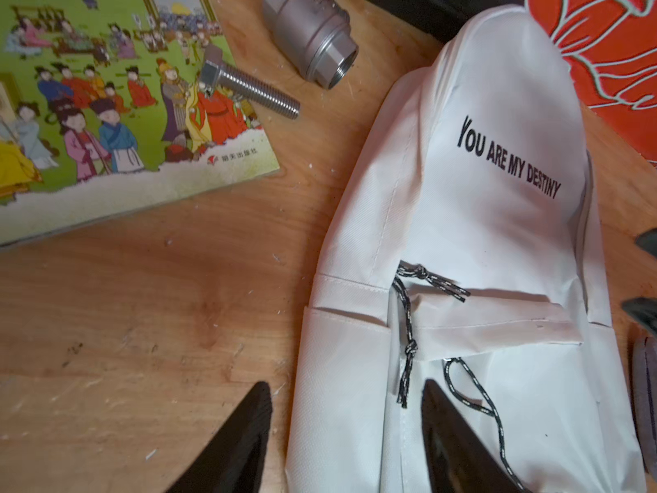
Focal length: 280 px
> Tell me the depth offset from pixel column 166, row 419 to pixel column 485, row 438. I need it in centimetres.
5.3
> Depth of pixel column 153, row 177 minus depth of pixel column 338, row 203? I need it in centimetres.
-5.2
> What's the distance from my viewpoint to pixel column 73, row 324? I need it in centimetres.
14.3
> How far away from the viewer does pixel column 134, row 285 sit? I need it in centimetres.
15.5
